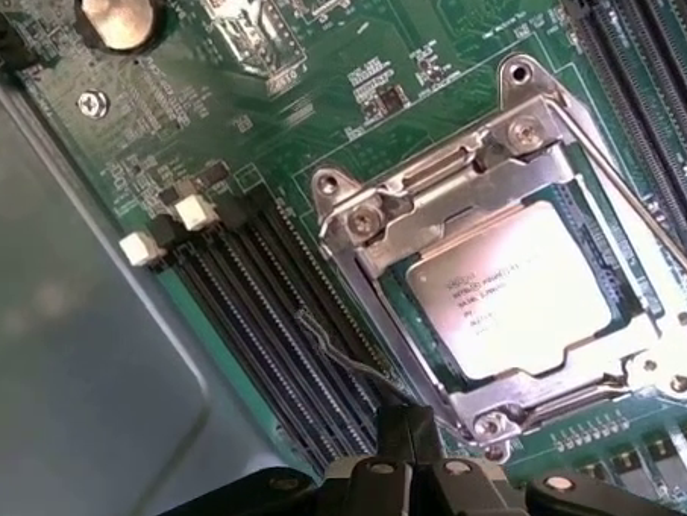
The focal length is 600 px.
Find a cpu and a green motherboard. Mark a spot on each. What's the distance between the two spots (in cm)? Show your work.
Cpu: pixel (525, 292), depth ≈ 15.3 cm
Green motherboard: pixel (331, 52), depth ≈ 15.0 cm
Offset across the image ≈ 7.8 cm
Depth offset = 15.3 - 15.0 = 0.3 cm
Total distance = √(offset across the image² + depth offset²) = √(7.8² + 0.3²) = 7.8 cm
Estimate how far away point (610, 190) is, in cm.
14.6
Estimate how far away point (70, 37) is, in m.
0.162
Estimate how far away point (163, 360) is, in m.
0.173
